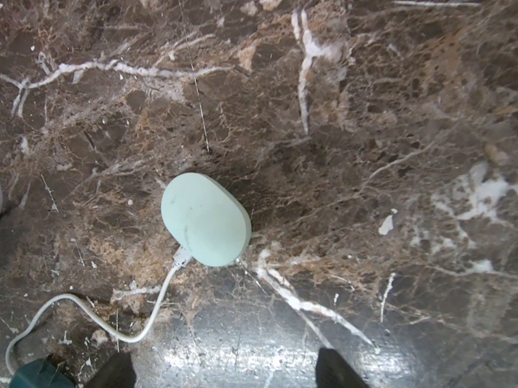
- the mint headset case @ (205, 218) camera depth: 6.3 inches
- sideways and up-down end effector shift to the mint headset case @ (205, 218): left: 0.5 inches / up: 0.5 inches
